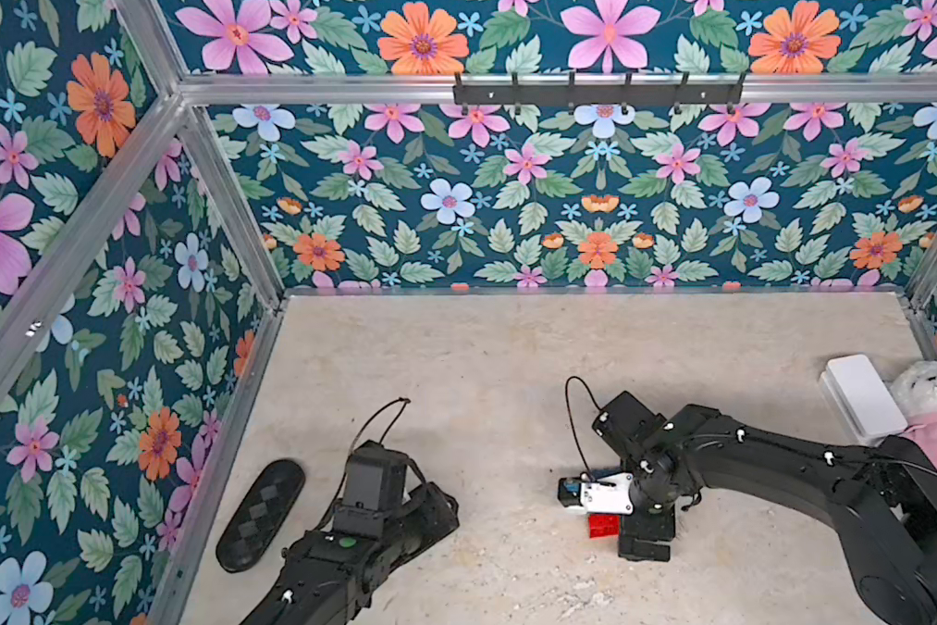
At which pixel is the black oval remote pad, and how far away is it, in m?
(276, 493), 0.942 m
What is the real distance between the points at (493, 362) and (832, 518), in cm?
69.7
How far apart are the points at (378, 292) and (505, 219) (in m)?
0.294
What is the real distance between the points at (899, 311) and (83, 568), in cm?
128.4
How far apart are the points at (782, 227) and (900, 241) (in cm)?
21.6
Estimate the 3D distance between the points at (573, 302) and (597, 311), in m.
0.049
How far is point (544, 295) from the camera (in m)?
1.223
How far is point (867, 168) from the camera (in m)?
1.071
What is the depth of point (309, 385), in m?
1.104
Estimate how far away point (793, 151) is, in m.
1.051
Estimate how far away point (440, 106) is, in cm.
98.8
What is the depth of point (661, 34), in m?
0.902
